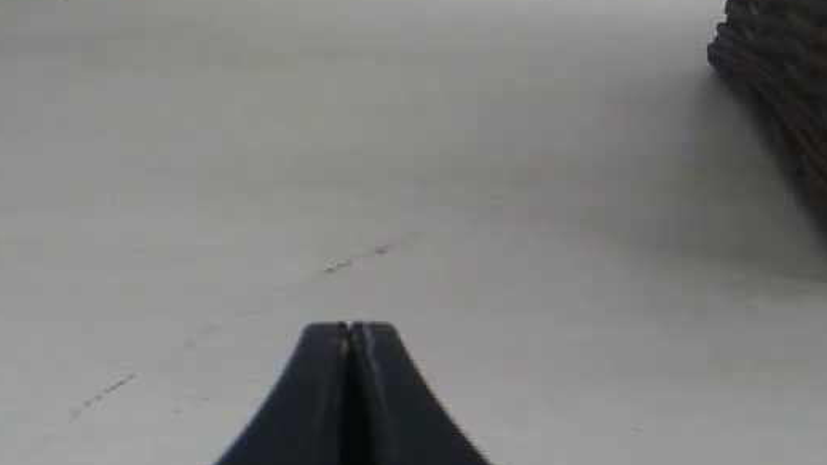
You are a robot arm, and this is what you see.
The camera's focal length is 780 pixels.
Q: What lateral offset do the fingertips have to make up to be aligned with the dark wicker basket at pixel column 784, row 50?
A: Roughly 252 mm right for the dark wicker basket at pixel column 784, row 50.
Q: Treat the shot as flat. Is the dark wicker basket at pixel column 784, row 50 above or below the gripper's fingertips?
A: The dark wicker basket at pixel column 784, row 50 appears above the gripper's fingertips in the shot.
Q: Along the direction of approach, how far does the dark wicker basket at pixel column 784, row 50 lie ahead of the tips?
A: The dark wicker basket at pixel column 784, row 50 is 354 mm ahead.
